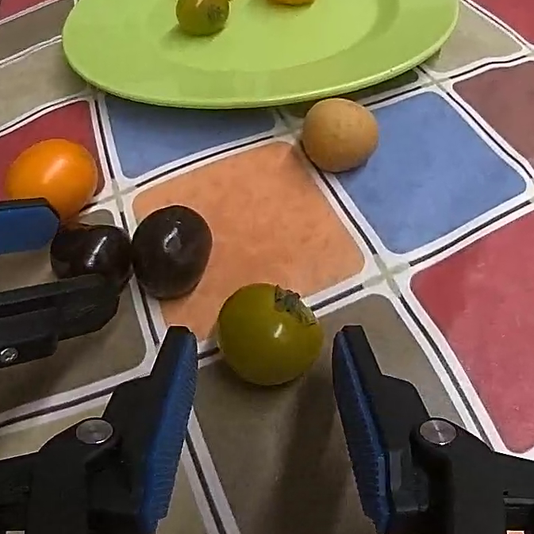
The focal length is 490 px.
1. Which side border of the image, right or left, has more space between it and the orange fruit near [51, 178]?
Right.
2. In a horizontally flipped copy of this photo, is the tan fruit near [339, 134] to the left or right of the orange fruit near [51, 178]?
Left.
